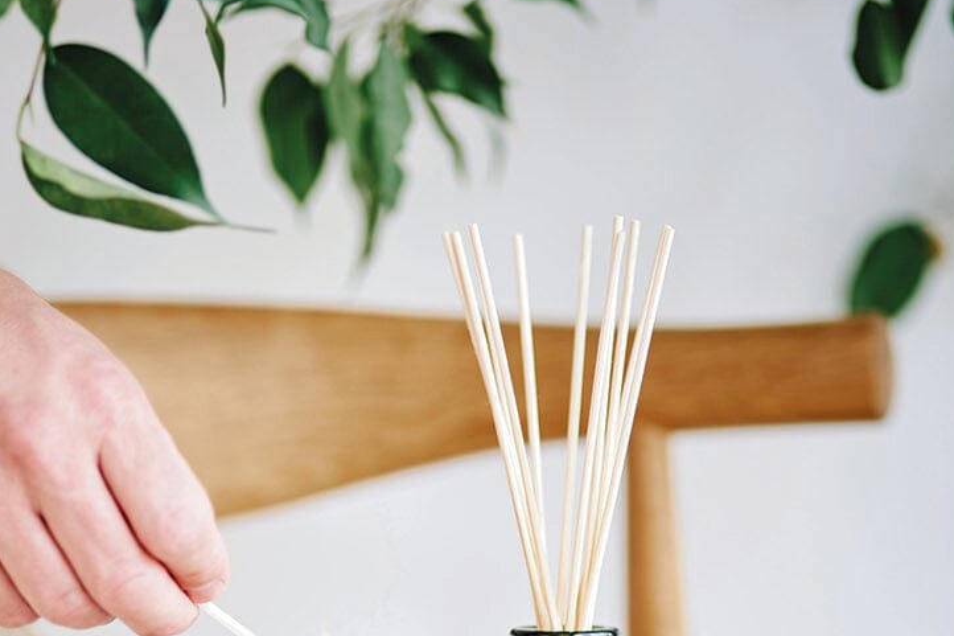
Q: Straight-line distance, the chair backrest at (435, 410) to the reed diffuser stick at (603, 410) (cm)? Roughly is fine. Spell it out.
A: thirty-five centimetres
